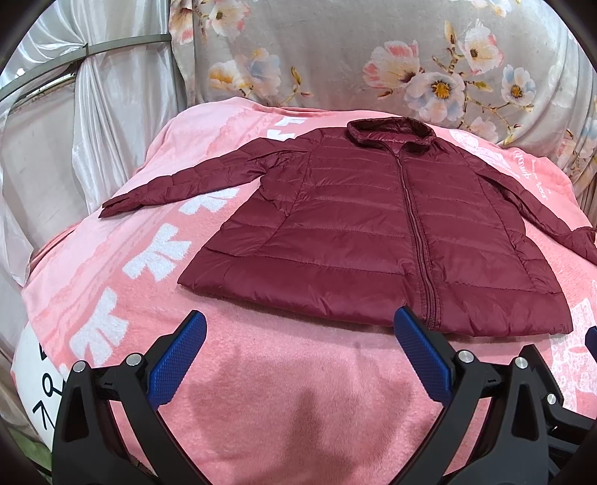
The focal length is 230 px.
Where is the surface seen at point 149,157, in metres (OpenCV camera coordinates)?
(-0.475, -0.271, 0.586)

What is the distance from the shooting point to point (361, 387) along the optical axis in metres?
0.157

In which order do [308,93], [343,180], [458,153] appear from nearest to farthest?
[343,180], [458,153], [308,93]

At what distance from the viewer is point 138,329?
0.199 meters

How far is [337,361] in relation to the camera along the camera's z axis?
0.177m

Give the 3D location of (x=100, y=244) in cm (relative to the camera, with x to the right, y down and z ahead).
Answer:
(-37.7, 0.3, 31.7)

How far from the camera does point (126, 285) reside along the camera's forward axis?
246 mm

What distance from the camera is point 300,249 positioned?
9.83 inches

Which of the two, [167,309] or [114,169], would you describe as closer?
[167,309]

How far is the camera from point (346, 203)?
1.041 feet

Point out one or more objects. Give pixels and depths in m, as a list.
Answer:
- pink blanket (299, 392): 0.159 m
- dark red quilted jacket (373, 231): 0.260 m

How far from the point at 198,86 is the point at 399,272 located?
89.3cm

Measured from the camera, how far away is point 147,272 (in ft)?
0.864

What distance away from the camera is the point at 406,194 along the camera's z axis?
0.338 metres

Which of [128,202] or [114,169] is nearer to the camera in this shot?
[128,202]

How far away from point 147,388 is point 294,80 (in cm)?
81.8

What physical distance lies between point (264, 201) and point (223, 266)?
0.505 feet

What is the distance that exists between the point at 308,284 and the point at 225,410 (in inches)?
5.30
